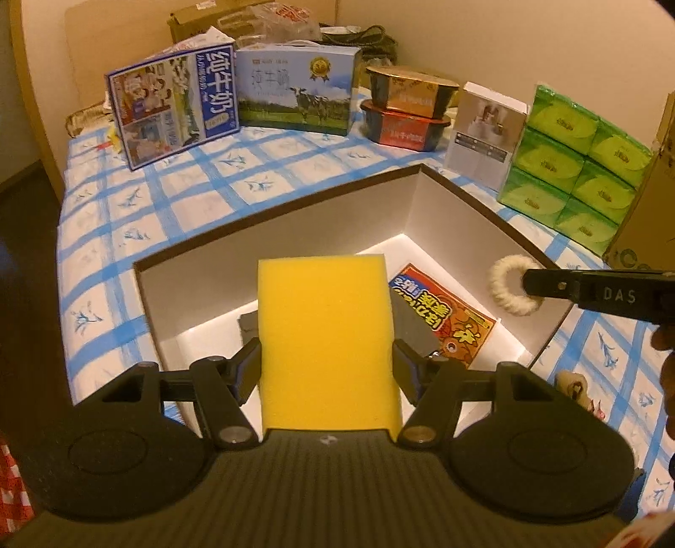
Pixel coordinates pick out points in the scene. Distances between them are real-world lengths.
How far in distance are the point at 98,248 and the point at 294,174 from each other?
1.189 ft

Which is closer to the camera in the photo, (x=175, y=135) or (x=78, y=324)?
(x=78, y=324)

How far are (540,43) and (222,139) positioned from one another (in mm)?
1085

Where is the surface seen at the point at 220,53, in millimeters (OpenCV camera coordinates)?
(-231, -458, 529)

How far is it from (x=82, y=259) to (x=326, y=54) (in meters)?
0.605

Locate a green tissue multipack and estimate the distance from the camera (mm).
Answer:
[578, 165], 409 mm

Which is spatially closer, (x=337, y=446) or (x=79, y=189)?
(x=337, y=446)

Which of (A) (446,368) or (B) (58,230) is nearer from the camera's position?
(A) (446,368)

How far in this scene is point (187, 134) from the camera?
1.958ft

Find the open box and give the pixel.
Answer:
[295, 198]

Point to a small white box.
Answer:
[485,131]

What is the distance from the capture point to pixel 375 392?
0.136 metres

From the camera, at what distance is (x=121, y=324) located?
31.1 centimetres

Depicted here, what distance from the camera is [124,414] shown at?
5.8cm

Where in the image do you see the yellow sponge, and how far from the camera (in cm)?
(327, 342), 14.5 cm

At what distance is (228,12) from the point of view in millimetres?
847

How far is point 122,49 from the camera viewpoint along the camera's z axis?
2.692 feet

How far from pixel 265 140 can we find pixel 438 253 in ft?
1.516

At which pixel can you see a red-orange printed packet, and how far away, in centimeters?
(443, 314), 35.2 centimeters

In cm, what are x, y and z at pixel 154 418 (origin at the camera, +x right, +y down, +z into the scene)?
(-4.1, 3.5, 5.9)

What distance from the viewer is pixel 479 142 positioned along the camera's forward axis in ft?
1.751

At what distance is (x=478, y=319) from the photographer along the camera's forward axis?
0.350 meters
